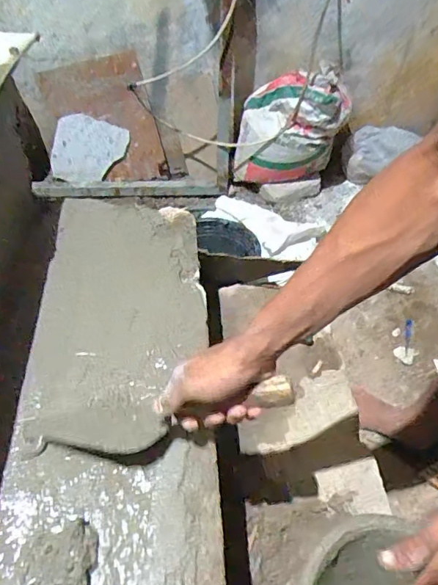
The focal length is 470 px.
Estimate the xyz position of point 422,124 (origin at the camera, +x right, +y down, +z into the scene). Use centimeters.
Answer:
(73.4, -60.7, 168.6)

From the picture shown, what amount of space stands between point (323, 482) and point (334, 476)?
0.87 inches

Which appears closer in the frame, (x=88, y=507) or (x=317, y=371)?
(x=88, y=507)

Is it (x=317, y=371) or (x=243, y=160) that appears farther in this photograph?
(x=243, y=160)

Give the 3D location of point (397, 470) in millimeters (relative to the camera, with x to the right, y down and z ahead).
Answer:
(406, 406, 1072)

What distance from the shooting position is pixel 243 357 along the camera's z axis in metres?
0.465

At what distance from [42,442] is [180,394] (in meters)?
0.188

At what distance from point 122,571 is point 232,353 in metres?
0.241

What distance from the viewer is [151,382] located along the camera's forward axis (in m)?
0.606

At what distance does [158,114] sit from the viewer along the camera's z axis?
148.3 cm

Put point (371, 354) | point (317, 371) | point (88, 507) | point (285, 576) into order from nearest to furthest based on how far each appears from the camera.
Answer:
point (88, 507) → point (285, 576) → point (317, 371) → point (371, 354)

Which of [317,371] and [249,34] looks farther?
[249,34]

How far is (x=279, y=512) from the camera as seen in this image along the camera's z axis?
72.7 centimetres

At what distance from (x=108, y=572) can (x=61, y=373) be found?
9.49 inches

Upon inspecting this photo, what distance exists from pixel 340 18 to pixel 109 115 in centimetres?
78.8

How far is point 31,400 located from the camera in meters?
0.572

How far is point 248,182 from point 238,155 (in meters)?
0.152

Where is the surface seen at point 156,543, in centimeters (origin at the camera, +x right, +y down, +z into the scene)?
(-6.4, 25.9, 48.2)

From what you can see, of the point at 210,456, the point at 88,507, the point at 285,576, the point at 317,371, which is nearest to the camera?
the point at 88,507

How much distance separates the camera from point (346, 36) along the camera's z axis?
4.670 feet

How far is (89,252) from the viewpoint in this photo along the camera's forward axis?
0.740m

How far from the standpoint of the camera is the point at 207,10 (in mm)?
1455

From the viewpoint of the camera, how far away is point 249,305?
100.7 cm
